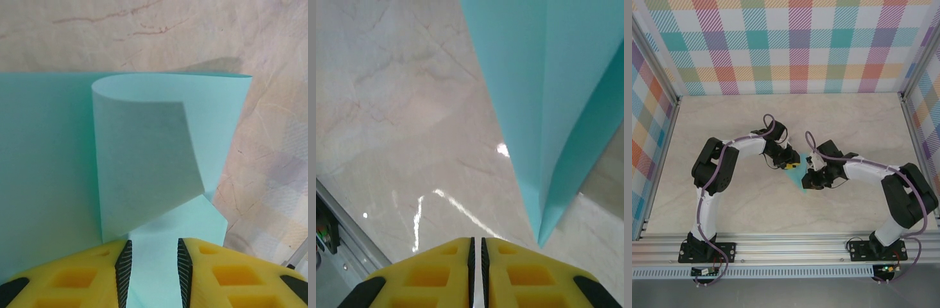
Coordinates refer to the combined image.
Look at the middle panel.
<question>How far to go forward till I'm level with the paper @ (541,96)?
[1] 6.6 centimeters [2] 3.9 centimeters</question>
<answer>2</answer>
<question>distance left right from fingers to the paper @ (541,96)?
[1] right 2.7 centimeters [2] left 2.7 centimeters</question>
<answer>1</answer>
